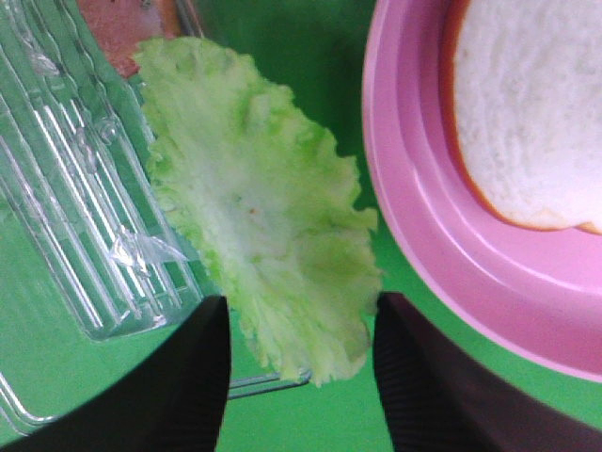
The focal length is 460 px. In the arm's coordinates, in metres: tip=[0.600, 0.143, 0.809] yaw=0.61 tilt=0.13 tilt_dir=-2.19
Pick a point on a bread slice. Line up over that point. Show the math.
Bread slice: pixel (521, 60)
Spot straight below the gripper: (303, 299)
Error right in the picture ~ 0.059 m
Error up in the picture ~ 0.062 m
Picture right, in the arm's axes = (cos(yaw), sin(yaw)) = (cos(0.61), sin(0.61)) = (0.820, 0.573)
Picture up, in the arm's axes = (-sin(yaw), cos(yaw)) = (-0.573, 0.820)
Move = error right * picture right + error up * picture up = 0.059 * (0.820, 0.573) + 0.062 * (-0.573, 0.820) = (0.013, 0.085) m
New position = tip + move = (0.600, 0.143) + (0.013, 0.085) = (0.613, 0.228) m
Length of the move = sqrt(0.013**2 + 0.085**2) = 0.086 m
Lined up before the move (within 0.02 m)? 0.086 >= 0.02, so no
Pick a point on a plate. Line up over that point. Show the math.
Plate: pixel (523, 286)
Spot straight below the gripper: (303, 299)
Error right in the picture ~ 0.080 m
Error up in the picture ~ -0.020 m (measured in the arm's xy plane; from this camera angle, the point appears above the landing spot)
Picture right, in the arm's axes = (cos(yaw), sin(yaw)) = (cos(0.61), sin(0.61)) = (0.820, 0.573)
Picture up, in the arm's axes = (-sin(yaw), cos(yaw)) = (-0.573, 0.820)
Move = error right * picture right + error up * picture up = 0.080 * (0.820, 0.573) + (-0.020) * (-0.573, 0.820) = (0.077, 0.029) m
New position = tip + move = (0.600, 0.143) + (0.077, 0.029) = (0.677, 0.172) m
Length of the move = sqrt(0.077**2 + 0.029**2) = 0.082 m
Lined up before the move (within 0.02 m)? 0.082 >= 0.02, so no
